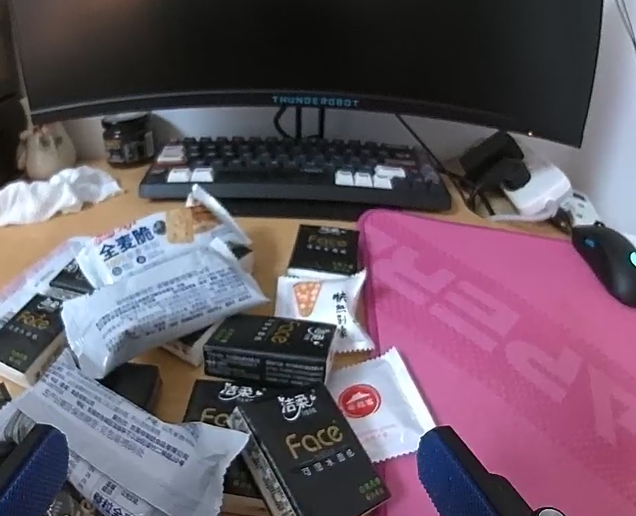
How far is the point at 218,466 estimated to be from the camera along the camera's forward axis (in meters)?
0.134

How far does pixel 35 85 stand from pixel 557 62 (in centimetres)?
48.0

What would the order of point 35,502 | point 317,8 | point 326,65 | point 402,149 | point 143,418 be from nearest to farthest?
1. point 35,502
2. point 143,418
3. point 317,8
4. point 326,65
5. point 402,149

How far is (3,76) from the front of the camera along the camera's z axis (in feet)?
1.292

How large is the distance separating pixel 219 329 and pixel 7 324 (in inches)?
5.50

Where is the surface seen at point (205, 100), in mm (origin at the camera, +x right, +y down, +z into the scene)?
(-91, -137, 336)

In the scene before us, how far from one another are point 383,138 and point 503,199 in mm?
159

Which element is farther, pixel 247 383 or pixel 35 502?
pixel 247 383

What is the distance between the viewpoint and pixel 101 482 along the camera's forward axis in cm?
12.3

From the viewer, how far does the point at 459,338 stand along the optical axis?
258 millimetres

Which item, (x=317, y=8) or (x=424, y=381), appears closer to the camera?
(x=424, y=381)

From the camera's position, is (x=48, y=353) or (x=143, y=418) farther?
(x=48, y=353)

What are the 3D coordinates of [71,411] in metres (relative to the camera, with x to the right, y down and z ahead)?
(-0.097, 0.060, 0.138)

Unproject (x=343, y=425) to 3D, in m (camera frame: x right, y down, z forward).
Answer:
(0.013, 0.072, 0.173)

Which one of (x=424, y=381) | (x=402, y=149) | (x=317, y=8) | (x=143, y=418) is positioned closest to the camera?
(x=143, y=418)

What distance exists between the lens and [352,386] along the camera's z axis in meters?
0.214

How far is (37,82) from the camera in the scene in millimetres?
307

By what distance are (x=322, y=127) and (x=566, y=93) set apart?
0.272 metres

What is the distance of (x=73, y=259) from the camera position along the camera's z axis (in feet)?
0.883

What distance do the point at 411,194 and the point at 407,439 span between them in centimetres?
25.8

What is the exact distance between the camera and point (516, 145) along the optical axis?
43.3 cm

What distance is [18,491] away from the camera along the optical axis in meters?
0.063

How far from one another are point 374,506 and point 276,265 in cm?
19.8
